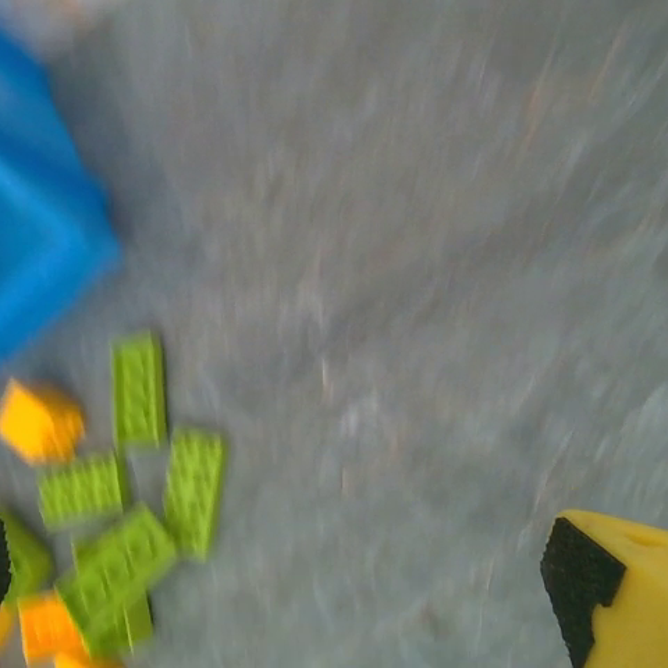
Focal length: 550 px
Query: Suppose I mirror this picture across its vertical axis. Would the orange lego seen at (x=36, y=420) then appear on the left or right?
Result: right
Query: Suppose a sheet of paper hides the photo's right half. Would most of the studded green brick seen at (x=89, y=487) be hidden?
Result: no
